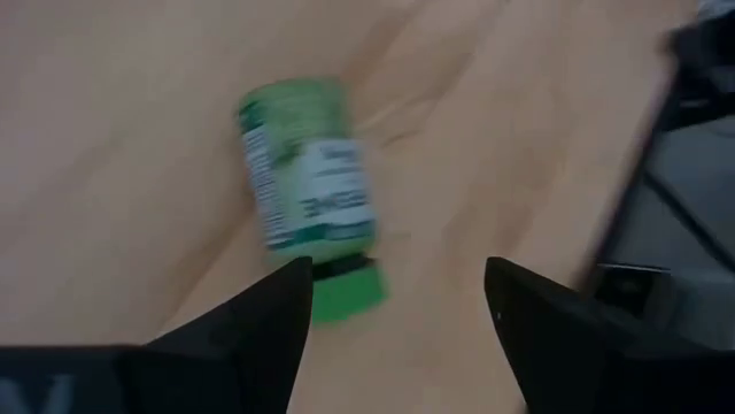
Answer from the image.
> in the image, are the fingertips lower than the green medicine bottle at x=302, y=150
Yes.
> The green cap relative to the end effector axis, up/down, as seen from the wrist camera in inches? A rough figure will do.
Down 1 inch.
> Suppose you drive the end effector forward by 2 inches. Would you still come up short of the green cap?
No.
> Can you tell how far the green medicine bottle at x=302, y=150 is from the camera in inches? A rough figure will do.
6 inches.
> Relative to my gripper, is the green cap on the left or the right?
Left.
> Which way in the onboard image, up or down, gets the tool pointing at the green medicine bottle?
Up.
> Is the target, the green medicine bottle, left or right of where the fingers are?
Left.
